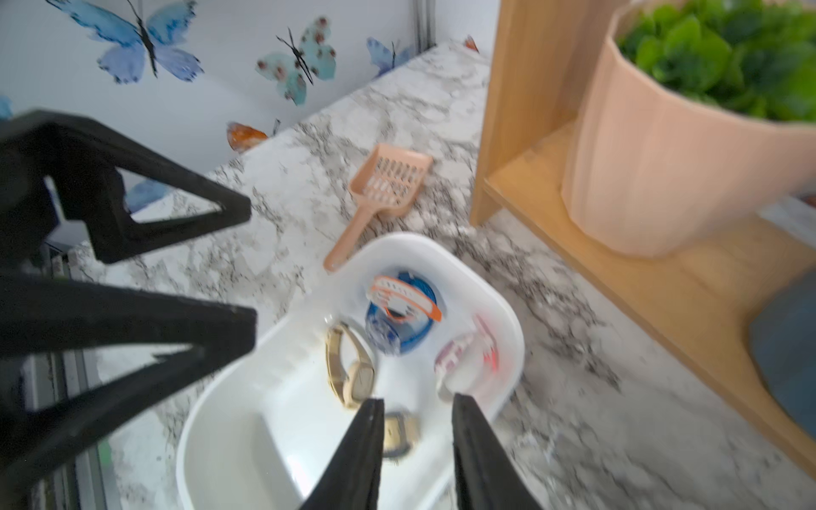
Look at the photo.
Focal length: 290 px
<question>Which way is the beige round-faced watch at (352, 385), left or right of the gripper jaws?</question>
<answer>Left.</answer>
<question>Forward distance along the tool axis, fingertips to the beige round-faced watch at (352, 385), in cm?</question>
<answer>About 10.5 cm.</answer>
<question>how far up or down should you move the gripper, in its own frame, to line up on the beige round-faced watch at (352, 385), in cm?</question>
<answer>Down by 11.1 cm.</answer>
